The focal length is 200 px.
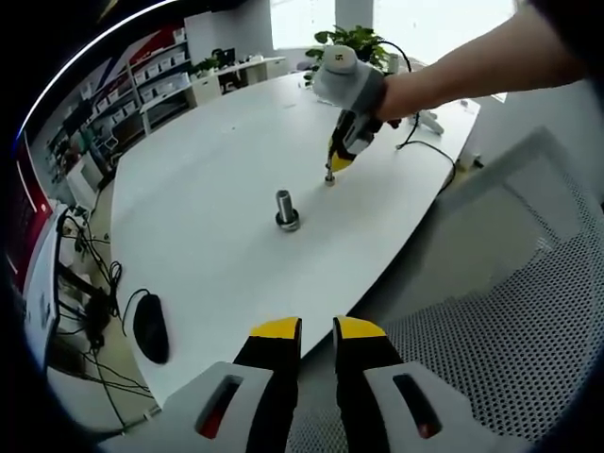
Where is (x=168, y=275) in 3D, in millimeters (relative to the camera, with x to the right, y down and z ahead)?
(-248, 78, 265)

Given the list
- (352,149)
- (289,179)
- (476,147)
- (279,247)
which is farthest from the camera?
(476,147)

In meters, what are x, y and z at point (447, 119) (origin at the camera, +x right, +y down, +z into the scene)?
(0.585, -0.483, 0.636)

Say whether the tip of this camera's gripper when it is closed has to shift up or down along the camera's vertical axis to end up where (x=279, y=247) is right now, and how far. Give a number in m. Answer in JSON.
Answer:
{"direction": "up", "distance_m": 0.023}

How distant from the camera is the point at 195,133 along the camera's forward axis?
0.573 metres

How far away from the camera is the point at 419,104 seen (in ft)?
0.592

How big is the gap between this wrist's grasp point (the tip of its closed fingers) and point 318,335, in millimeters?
124

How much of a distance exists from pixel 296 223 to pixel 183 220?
23.3 cm

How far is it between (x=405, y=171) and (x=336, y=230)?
225 millimetres

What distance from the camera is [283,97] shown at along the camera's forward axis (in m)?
0.715

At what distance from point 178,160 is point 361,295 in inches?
23.36

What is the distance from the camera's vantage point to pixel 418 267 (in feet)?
0.871

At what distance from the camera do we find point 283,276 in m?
0.266

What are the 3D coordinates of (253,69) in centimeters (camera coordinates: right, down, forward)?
(-109.5, -284.2, 258.6)

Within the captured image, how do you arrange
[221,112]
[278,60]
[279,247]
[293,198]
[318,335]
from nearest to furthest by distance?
[318,335], [279,247], [293,198], [221,112], [278,60]

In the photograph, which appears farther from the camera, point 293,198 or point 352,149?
point 293,198

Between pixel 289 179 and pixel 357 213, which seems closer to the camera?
pixel 357 213

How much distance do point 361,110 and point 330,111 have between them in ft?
1.499

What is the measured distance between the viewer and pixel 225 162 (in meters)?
0.432

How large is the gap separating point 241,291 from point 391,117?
0.992 ft

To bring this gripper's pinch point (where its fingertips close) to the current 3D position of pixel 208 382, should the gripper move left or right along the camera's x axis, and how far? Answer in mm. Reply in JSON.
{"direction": "left", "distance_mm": 34}

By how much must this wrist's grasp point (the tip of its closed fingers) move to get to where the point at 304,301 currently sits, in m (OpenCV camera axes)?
(-0.011, 0.043, 0.121)

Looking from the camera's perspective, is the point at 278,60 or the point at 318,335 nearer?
the point at 318,335

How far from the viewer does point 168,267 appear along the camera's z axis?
27.3 centimetres

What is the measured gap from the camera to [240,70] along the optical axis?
273.8 cm

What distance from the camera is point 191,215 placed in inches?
13.32

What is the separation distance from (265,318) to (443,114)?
101.3 cm
